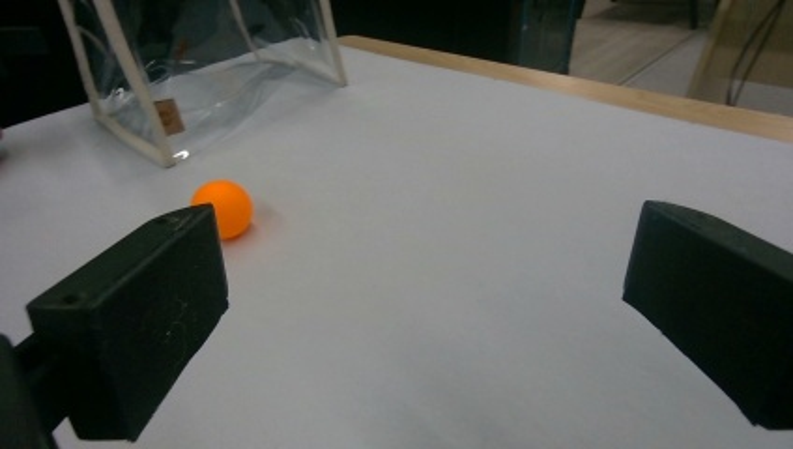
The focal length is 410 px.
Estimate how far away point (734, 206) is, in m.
0.257
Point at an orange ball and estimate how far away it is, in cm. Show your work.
Pixel: (221, 191)
Edge pixels: (206, 184), (246, 228)
Size in pixels = √((246 − 206)² + (228 − 184)²) = 59 px
Physical size ≈ 3.9 cm
Depth = focal length × physical size / size in pixels = 410 × 3.9 / 59 = 27.1 cm
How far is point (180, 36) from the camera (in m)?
0.445
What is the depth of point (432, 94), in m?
0.451
